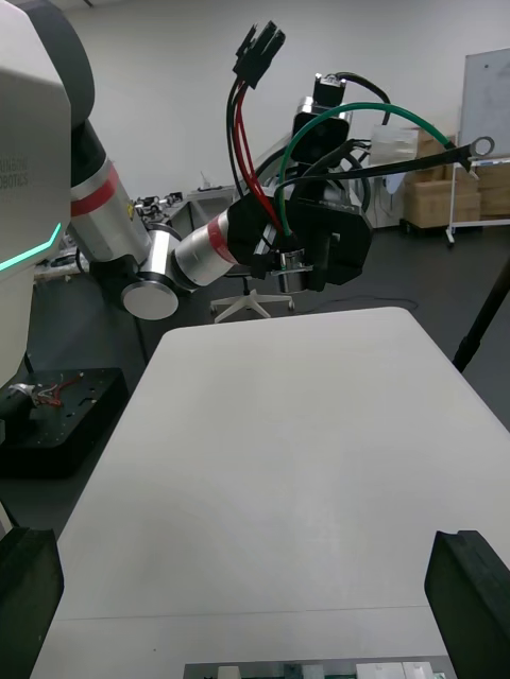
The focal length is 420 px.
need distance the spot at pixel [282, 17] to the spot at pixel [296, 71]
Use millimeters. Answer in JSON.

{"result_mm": 502}

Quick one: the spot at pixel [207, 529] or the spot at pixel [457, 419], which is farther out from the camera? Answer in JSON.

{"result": "spot at pixel [457, 419]"}

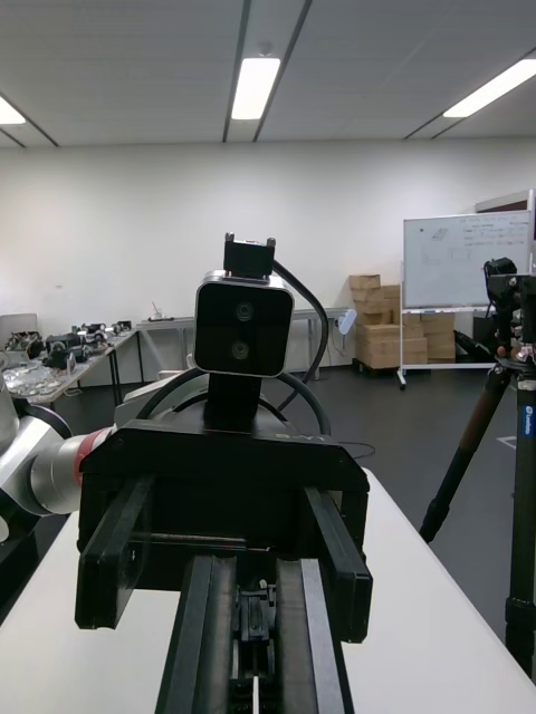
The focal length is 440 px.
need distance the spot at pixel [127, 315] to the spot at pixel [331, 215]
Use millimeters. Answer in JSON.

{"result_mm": 2545}

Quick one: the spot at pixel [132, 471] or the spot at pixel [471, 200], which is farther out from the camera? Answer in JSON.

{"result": "spot at pixel [471, 200]"}

